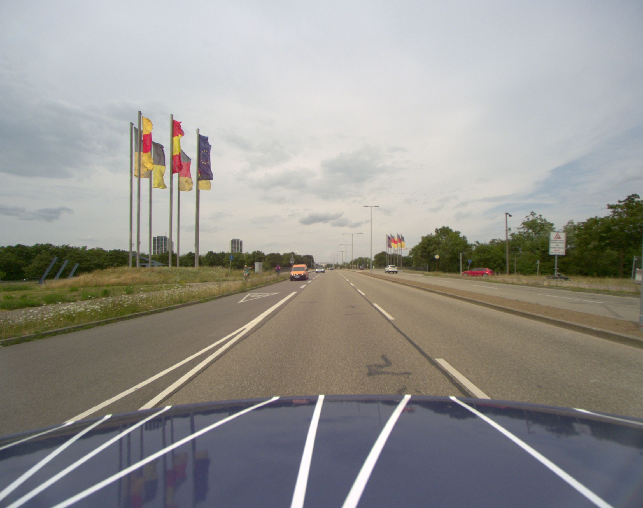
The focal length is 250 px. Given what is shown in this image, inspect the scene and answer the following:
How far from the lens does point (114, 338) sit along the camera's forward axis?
6739 mm

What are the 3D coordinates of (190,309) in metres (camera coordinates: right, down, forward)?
(-5.78, 2.46, 11.11)

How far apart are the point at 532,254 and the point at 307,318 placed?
151 feet

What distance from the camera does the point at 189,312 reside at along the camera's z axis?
1039cm

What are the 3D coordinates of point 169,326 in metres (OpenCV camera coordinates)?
(-4.82, 2.29, 7.94)

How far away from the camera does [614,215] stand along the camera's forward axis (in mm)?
32307

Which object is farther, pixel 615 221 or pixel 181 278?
pixel 615 221

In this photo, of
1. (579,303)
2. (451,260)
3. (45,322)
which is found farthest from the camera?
(451,260)

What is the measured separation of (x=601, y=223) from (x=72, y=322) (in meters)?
48.1

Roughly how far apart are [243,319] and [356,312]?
3880 millimetres

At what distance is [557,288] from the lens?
1606cm

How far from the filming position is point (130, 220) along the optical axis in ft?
107

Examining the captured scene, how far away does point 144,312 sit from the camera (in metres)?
9.60

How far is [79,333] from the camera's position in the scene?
7.34 m

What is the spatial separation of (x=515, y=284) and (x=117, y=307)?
81.7 ft

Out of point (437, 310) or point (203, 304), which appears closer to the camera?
point (437, 310)

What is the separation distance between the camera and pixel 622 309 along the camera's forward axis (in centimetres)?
910

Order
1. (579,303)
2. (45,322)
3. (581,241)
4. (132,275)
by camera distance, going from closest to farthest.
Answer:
1. (45,322)
2. (579,303)
3. (132,275)
4. (581,241)

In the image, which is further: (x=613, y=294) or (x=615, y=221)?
(x=615, y=221)

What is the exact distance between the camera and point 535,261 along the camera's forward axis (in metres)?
39.0

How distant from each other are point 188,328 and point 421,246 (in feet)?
183

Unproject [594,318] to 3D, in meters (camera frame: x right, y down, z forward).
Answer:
(7.90, 1.89, 7.28)

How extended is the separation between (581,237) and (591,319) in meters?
34.9
